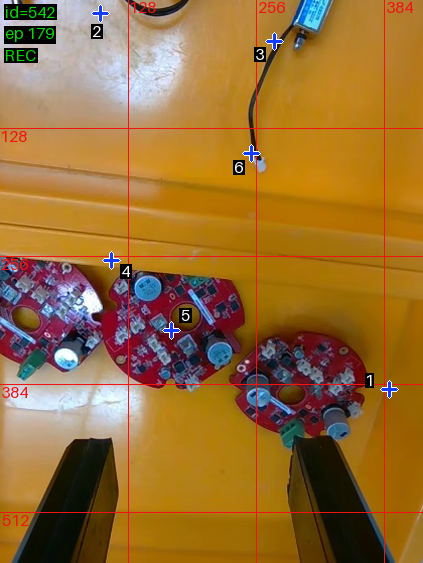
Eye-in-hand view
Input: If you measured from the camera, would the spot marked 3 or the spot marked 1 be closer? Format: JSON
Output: {"value": "spot marked 3"}
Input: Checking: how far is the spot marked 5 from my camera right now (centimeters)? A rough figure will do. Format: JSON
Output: {"value_cm": 26}
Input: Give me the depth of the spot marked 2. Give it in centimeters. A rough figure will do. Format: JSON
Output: {"value_cm": 20}
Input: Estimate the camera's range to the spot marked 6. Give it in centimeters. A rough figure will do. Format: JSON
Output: {"value_cm": 23}
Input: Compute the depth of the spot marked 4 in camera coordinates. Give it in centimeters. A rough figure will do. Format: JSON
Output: {"value_cm": 18}
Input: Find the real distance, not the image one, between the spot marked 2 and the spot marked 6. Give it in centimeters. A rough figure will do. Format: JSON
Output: {"value_cm": 11}
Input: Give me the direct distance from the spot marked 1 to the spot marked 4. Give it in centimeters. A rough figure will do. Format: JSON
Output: {"value_cm": 22}
